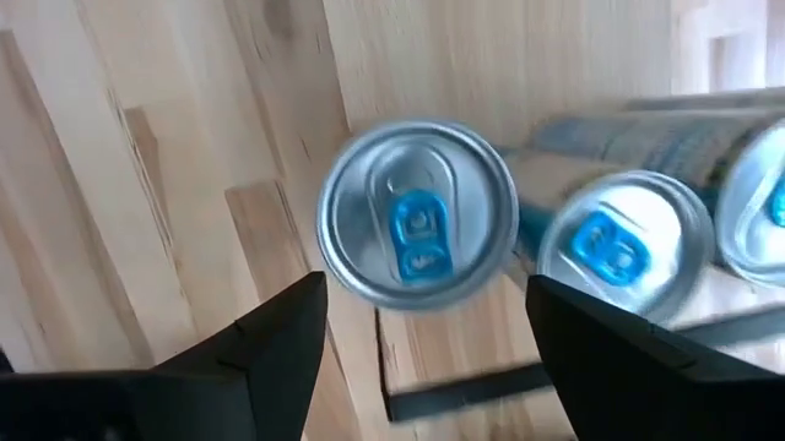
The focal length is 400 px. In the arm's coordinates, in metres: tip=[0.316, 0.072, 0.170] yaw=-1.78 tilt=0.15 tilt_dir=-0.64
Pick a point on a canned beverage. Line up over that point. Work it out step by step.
Canned beverage: pixel (713, 147)
Spot straight below the gripper: (438, 288)
Offset right in the image: about 0.084 m
Offset up in the image: about 0.037 m
Image right, in the arm's axes = (cos(yaw), sin(yaw)) = (cos(-1.78), sin(-1.78)) = (-0.208, -0.978)
Image up, in the arm's axes = (-sin(yaw), cos(yaw)) = (0.978, -0.208)
Move = offset right * image right + offset up * image up = 0.084 * (-0.208, -0.978) + 0.037 * (0.978, -0.208) = (0.019, -0.090) m
New position = tip + move = (0.316, 0.072) + (0.019, -0.090) = (0.335, -0.018) m
Distance to move = sqrt(0.019^2 + (-0.090)^2) = 0.092 m
Lined up already (within 0.02 m)? 0.092 >= 0.02, so no
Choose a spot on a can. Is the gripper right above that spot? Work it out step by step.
Can: pixel (418, 208)
Spot straight below the gripper: (438, 288)
Offset right in the image: about -0.006 m
Offset up in the image: about 0.022 m
Image right, in the arm's axes = (cos(yaw), sin(yaw)) = (cos(-1.78), sin(-1.78)) = (-0.208, -0.978)
Image up, in the arm's axes = (-sin(yaw), cos(yaw)) = (0.978, -0.208)
Move = offset right * image right + offset up * image up = -0.006 * (-0.208, -0.978) + 0.022 * (0.978, -0.208) = (0.023, 0.001) m
New position = tip + move = (0.316, 0.072) + (0.023, 0.001) = (0.339, 0.073) m
Distance to move = sqrt(0.023^2 + 0.001^2) = 0.023 m
Lined up (within 0.02 m)? 0.023 >= 0.02, so no
